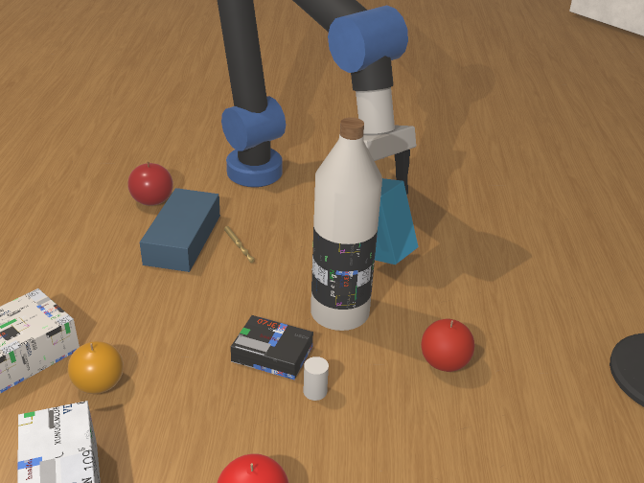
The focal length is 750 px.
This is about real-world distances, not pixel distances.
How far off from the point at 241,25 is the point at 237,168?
0.839ft

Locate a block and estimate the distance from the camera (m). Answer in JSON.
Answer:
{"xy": [394, 224], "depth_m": 1.145}

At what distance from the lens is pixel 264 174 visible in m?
1.38

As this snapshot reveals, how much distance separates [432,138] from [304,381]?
0.76 metres

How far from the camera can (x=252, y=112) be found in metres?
1.33

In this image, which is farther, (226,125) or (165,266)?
(226,125)

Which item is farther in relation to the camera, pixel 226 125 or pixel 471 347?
pixel 226 125

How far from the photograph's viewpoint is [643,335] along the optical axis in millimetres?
1075

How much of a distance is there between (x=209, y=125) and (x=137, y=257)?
461 mm

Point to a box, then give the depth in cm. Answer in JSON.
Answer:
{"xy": [272, 347], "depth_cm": 101.6}

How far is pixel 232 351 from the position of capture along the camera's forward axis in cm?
102.0

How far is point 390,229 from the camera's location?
1.14 m

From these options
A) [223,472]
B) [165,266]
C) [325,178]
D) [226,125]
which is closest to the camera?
[223,472]

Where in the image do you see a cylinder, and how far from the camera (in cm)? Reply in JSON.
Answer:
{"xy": [315, 378], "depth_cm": 95.7}

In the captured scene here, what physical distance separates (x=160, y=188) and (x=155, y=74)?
1.892 ft

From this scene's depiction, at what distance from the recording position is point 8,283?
3.780 feet

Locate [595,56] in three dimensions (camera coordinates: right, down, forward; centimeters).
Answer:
(73.3, -49.7, 199.1)

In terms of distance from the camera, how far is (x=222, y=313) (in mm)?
1112

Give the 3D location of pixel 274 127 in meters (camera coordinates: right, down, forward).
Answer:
(-0.085, -0.203, 1.355)

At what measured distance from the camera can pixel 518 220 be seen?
1.34 metres
